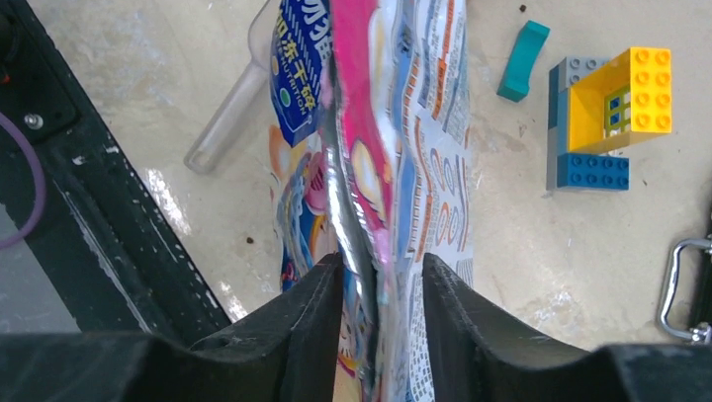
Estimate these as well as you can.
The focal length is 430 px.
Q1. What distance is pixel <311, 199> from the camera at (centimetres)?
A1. Approximately 24 centimetres.

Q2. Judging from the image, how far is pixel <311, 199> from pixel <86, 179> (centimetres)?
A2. Looks like 29 centimetres.

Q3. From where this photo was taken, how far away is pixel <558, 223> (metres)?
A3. Roughly 0.43 metres.

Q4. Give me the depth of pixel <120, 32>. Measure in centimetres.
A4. About 43 centimetres from the camera.

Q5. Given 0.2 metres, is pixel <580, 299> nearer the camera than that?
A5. Nope.

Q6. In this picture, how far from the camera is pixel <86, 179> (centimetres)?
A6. Depth: 41 centimetres.

